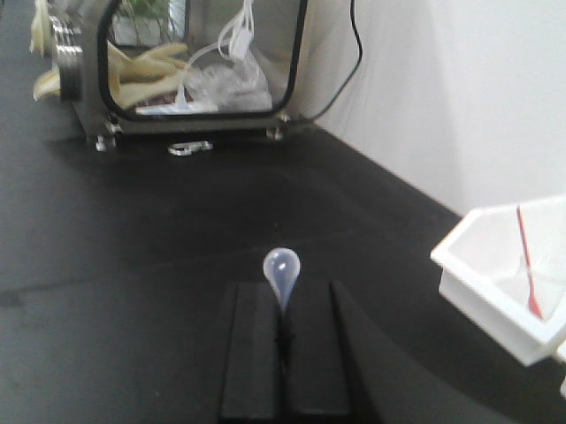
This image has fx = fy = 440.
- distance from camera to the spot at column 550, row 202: 62cm.
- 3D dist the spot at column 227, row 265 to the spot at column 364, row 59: 65cm.
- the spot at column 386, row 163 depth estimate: 97cm.
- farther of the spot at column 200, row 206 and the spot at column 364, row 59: The spot at column 364, row 59.
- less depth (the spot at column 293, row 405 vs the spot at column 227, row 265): The spot at column 293, row 405.
